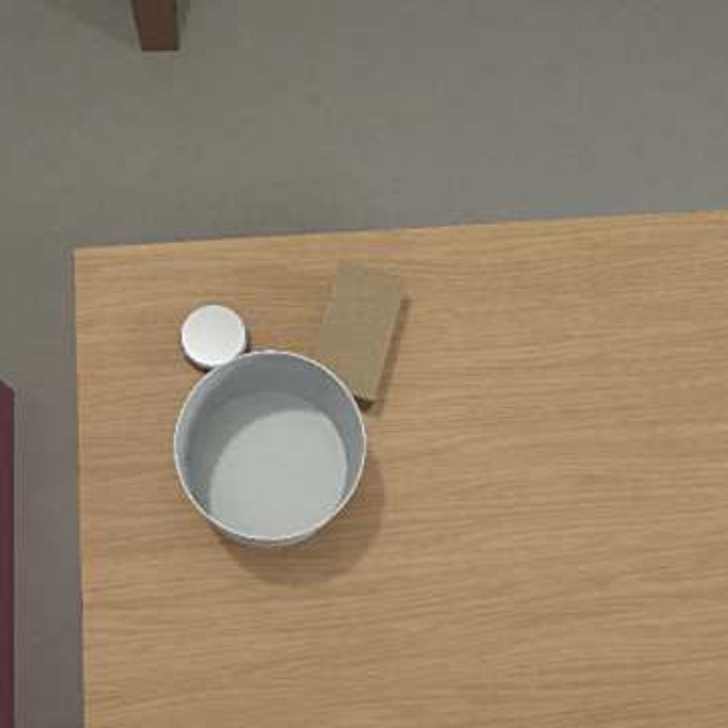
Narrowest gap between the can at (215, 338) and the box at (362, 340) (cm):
8
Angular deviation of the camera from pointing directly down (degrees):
17
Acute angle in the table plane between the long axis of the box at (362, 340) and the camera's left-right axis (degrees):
75
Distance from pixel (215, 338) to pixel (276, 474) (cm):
18
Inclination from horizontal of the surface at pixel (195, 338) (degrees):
1
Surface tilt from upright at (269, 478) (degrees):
90
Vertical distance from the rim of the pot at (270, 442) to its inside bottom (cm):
17
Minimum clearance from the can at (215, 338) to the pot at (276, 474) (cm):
3
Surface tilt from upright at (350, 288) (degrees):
90
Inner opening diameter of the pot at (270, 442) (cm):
19
